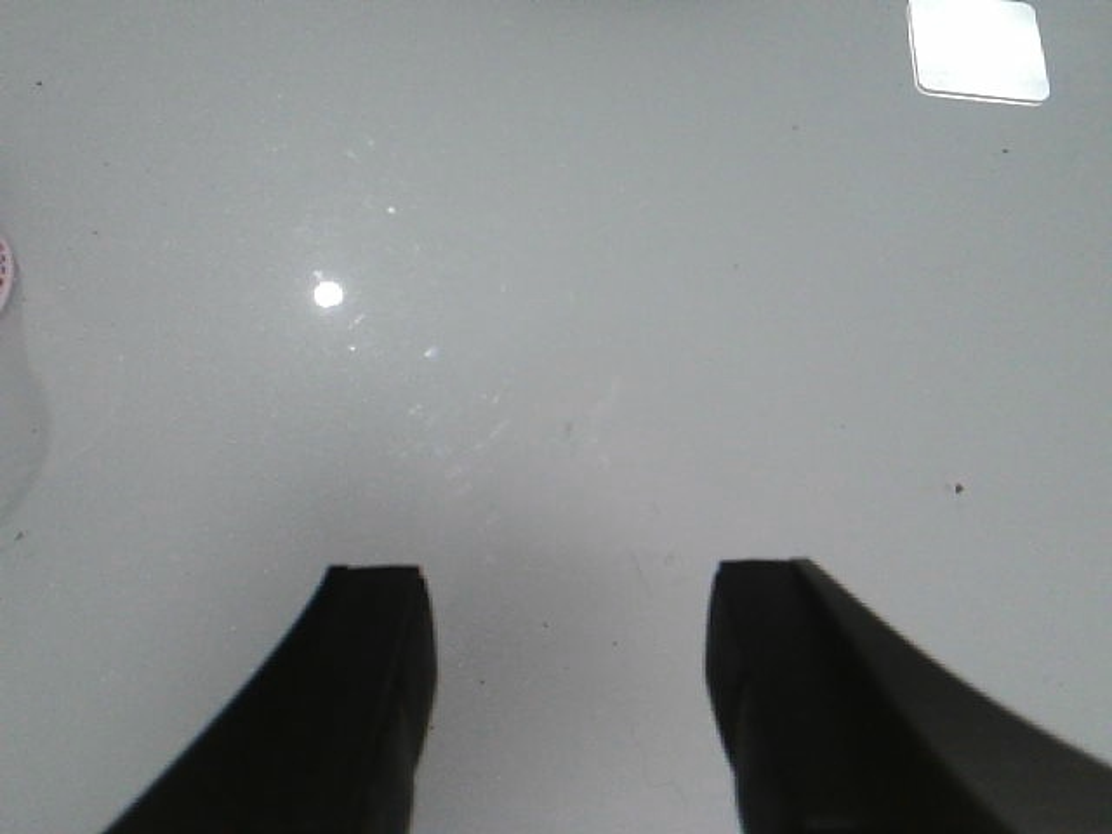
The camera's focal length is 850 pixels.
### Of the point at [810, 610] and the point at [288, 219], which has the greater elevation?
The point at [810, 610]

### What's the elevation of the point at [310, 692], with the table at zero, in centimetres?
21.5 cm

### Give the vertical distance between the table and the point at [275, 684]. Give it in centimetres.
21.5 cm

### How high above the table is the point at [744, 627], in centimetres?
20.9 cm

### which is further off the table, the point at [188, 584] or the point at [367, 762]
The point at [367, 762]

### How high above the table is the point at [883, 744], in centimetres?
22.6 cm

